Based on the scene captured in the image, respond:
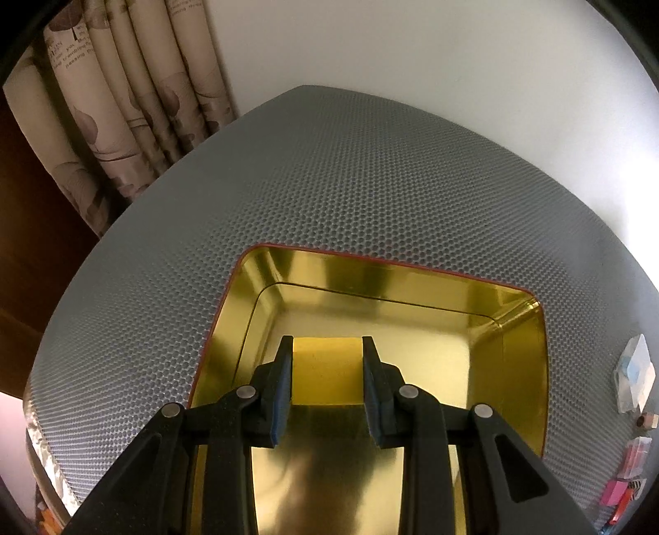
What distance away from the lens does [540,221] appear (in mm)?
218

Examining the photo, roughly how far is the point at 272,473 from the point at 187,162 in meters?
0.356

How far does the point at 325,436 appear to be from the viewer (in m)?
0.134

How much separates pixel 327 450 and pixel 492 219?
0.836 feet

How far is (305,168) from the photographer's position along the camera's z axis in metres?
0.252

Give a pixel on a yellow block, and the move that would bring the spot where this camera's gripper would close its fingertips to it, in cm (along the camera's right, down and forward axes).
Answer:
[327, 370], offset (0.0, 0.6, -2.4)

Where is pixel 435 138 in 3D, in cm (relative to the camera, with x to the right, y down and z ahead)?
(14.7, -19.2, 28.6)

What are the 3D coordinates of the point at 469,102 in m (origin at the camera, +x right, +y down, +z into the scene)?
(0.219, -0.272, 0.273)

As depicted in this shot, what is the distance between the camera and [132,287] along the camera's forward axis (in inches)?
7.48

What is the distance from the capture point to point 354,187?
23.5 cm

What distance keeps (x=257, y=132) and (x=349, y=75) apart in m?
0.213

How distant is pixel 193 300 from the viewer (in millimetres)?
183

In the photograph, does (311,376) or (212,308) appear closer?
(311,376)

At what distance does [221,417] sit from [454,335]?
153 millimetres

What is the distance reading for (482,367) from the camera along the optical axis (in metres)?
0.145

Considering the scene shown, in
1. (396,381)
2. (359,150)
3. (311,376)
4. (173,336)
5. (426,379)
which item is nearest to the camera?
(396,381)

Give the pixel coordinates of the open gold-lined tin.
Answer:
(370, 284)

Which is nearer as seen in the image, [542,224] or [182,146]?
[542,224]

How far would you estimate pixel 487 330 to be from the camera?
15.5cm
